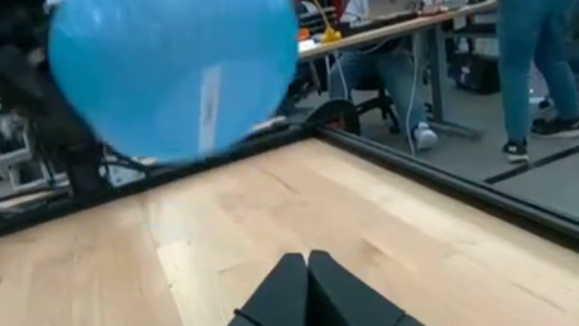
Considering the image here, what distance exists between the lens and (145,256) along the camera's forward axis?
1.707 feet

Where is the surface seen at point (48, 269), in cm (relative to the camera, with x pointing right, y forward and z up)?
(-27.8, 53.1, -12.3)

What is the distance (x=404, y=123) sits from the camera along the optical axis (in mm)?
3049

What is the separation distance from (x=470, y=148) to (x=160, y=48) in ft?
9.189

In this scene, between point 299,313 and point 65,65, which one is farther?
point 65,65

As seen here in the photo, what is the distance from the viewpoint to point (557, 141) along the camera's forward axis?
2749 millimetres

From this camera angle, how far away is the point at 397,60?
2970 mm

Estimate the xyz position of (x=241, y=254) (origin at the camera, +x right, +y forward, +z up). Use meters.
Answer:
(-0.050, 0.487, -0.094)

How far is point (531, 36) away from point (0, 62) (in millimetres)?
2614

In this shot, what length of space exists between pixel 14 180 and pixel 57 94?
6.935 ft

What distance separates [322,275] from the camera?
89 mm

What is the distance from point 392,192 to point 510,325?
0.242m

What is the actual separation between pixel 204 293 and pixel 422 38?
2.881 m

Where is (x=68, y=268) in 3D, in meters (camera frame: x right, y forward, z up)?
(-0.252, 0.526, -0.120)

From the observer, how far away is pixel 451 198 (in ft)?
1.712

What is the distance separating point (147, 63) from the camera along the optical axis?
283 millimetres

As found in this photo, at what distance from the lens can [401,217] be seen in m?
0.499

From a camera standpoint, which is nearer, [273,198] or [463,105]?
[273,198]

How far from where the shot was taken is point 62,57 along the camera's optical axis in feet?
0.935

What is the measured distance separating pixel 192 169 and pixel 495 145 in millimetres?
2472

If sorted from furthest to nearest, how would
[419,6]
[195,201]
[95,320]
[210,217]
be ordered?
[419,6] → [195,201] → [210,217] → [95,320]

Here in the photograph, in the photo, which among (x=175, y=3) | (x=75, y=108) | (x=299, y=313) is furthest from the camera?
(x=75, y=108)

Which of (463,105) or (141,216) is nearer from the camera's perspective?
(141,216)
